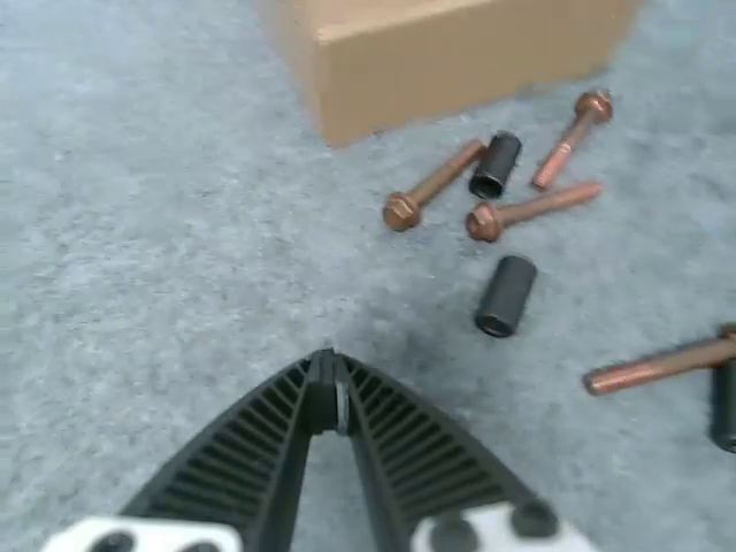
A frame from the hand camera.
Query: Distance from the spot at 154,224 to the spot at 220,468? [inches]
Result: 7.7
Query: Is the spot at 96,200 more distant from the camera than 4 in? Yes or no?
Result: yes
Query: From the camera's point of view, which is nearer: the spot at 383,273 or the spot at 602,449?
Result: spot at 602,449
